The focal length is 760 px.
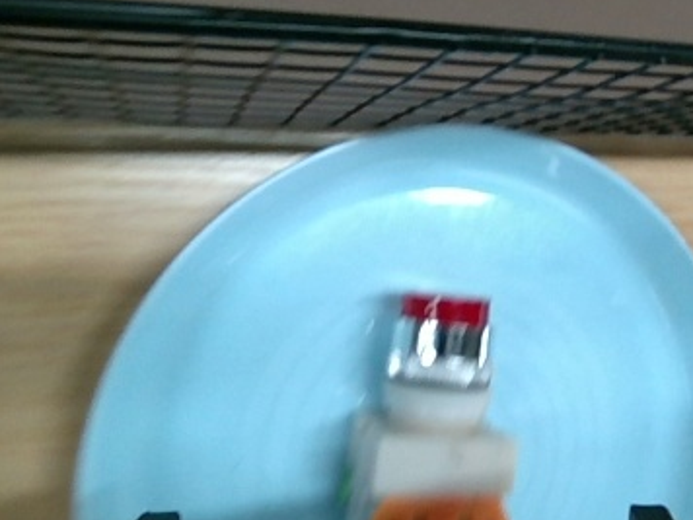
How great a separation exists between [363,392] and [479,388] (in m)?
0.034

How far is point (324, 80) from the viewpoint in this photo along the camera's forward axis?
0.149 metres

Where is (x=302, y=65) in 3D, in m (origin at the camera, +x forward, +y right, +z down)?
(0.135, -0.007, -0.035)

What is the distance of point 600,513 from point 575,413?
36 mm

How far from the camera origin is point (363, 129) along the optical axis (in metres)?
0.213

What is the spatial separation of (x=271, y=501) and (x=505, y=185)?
0.364ft

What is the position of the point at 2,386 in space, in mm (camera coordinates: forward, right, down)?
(197, -82, 31)

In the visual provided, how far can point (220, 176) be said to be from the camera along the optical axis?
20.7cm

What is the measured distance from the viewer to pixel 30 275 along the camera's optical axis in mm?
197

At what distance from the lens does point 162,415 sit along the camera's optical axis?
199 millimetres

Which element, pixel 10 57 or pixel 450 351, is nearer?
pixel 10 57

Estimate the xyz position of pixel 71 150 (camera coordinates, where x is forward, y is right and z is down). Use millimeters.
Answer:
(198, -67, -27)

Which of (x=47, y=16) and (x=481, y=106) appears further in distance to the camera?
(x=481, y=106)

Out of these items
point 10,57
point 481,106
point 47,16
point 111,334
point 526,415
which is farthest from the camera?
point 526,415

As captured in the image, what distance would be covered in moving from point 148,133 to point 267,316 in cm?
5.6

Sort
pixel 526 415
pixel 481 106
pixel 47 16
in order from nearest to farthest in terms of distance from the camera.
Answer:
pixel 47 16
pixel 481 106
pixel 526 415

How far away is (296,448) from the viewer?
214 mm

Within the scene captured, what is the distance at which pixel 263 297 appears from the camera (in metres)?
0.207

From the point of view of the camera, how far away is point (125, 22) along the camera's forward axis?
108 millimetres

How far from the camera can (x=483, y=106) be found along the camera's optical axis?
0.599ft

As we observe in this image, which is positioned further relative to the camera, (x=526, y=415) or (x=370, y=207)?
(x=526, y=415)

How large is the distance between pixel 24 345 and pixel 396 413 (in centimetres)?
9.6
